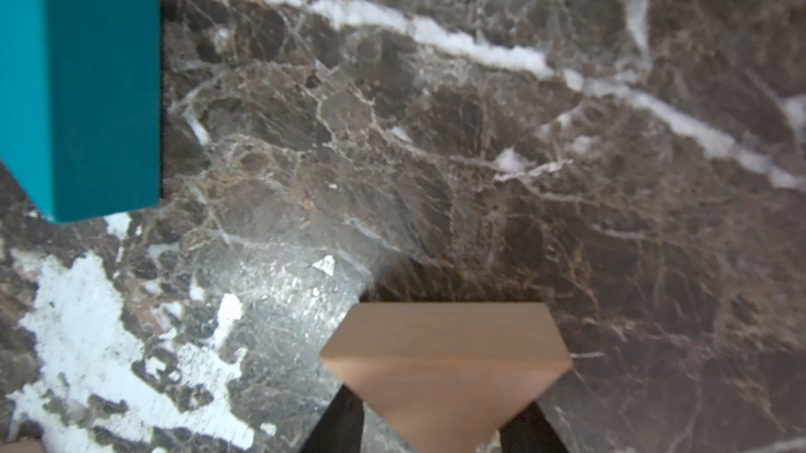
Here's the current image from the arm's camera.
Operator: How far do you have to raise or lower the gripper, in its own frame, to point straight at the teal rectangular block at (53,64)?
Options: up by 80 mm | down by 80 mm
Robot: up by 80 mm
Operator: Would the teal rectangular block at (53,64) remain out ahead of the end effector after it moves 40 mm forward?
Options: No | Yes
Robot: No
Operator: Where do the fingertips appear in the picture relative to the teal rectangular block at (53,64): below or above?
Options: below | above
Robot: below
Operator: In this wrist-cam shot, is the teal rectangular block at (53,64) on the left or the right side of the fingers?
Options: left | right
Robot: left
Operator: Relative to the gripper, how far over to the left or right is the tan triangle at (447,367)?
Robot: right by 4 mm
